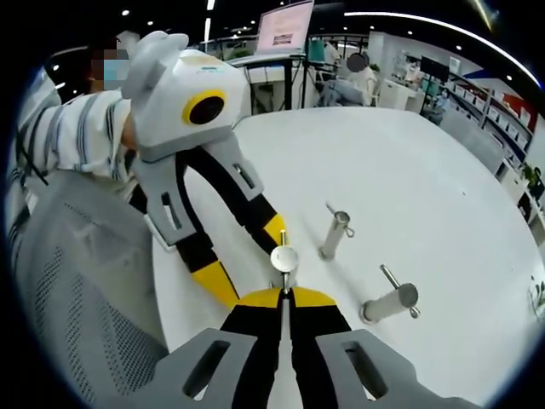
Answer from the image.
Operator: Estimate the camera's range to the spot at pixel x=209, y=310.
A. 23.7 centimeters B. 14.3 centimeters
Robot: B
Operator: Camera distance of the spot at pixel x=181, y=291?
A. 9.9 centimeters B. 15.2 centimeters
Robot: B
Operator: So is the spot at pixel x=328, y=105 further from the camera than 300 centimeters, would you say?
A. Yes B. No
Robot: B
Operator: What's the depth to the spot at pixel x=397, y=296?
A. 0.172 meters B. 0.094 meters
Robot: B
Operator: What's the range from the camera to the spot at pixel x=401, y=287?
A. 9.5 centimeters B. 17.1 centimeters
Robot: A
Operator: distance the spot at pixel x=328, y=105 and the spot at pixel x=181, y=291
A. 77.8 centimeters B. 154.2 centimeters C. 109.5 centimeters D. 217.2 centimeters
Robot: D
